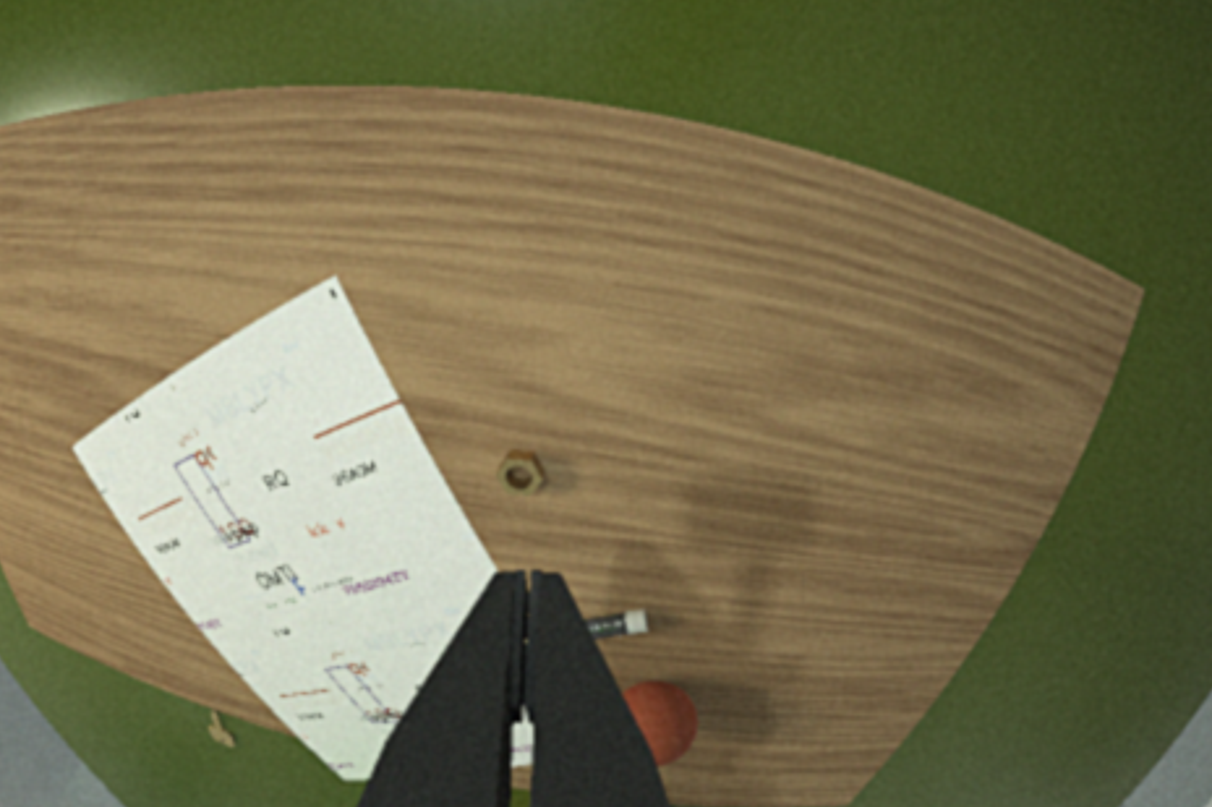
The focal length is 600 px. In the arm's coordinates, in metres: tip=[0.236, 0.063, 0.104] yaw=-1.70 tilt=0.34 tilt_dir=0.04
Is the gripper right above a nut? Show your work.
Nut: pixel (513, 481)
Going straight down, the gripper lands at: (568, 386)
Gap right in the picture: about -0.022 m
Gap up in the picture: about -0.039 m
Picture right, in the arm's axes = (cos(yaw), sin(yaw)) = (cos(-1.70), sin(-1.70)) = (-0.129, -0.992)
Picture up, in the arm's axes = (-sin(yaw), cos(yaw)) = (0.992, -0.129)
Move = gap right * picture right + gap up * picture up = -0.022 * (-0.129, -0.992) + (-0.039) * (0.992, -0.129) = (-0.036, 0.027) m
Goal = tip + move = (0.236, 0.063) + (-0.036, 0.027) = (0.200, 0.090) m
Length of the move = sqrt((-0.036)^2 + 0.027^2) = 0.045 m
Lined up (within 0.02 m)? 0.045 >= 0.02, so no
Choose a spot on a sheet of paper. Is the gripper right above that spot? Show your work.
Sheet of paper: pixel (299, 523)
Going straight down, the gripper lands at: (568, 386)
Gap right in the picture: about -0.130 m
Gap up in the picture: about -0.070 m
Picture right, in the arm's axes = (cos(yaw), sin(yaw)) = (cos(-1.70), sin(-1.70)) = (-0.129, -0.992)
Picture up, in the arm's axes = (-sin(yaw), cos(yaw)) = (0.992, -0.129)
Move = gap right * picture right + gap up * picture up = -0.130 * (-0.129, -0.992) + (-0.070) * (0.992, -0.129) = (-0.053, 0.138) m
Goal = tip + move = (0.236, 0.063) + (-0.053, 0.138) = (0.183, 0.201) m
Length of the move = sqrt((-0.053)^2 + 0.138^2) = 0.148 m
Lined up (within 0.02 m)? 0.148 >= 0.02, so no
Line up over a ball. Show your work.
Ball: pixel (664, 719)
Going straight down, the gripper lands at: (568, 386)
Gap right in the picture: about 0.046 m
Gap up in the picture: about -0.150 m
Picture right, in the arm's axes = (cos(yaw), sin(yaw)) = (cos(-1.70), sin(-1.70)) = (-0.129, -0.992)
Picture up, in the arm's axes = (-sin(yaw), cos(yaw)) = (0.992, -0.129)
Move = gap right * picture right + gap up * picture up = 0.046 * (-0.129, -0.992) + (-0.150) * (0.992, -0.129) = (-0.155, -0.026) m
Goal = tip + move = (0.236, 0.063) + (-0.155, -0.026) = (0.081, 0.037) m
Length of the move = sqrt((-0.155)^2 + (-0.026)^2) = 0.157 m
Lined up already (within 0.02 m)? 0.157 >= 0.02, so no
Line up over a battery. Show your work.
Battery: pixel (617, 625)
Going straight down, the gripper lands at: (568, 386)
Gap right in the picture: about 0.022 m
Gap up in the picture: about -0.112 m
Picture right, in the arm's axes = (cos(yaw), sin(yaw)) = (cos(-1.70), sin(-1.70)) = (-0.129, -0.992)
Picture up, in the arm's axes = (-sin(yaw), cos(yaw)) = (0.992, -0.129)
Move = gap right * picture right + gap up * picture up = 0.022 * (-0.129, -0.992) + (-0.112) * (0.992, -0.129) = (-0.114, -0.007) m
Goal = tip + move = (0.236, 0.063) + (-0.114, -0.007) = (0.122, 0.056) m
Length of the move = sqrt((-0.114)^2 + (-0.007)^2) = 0.114 m
Lined up already (within 0.02 m)? 0.114 >= 0.02, so no
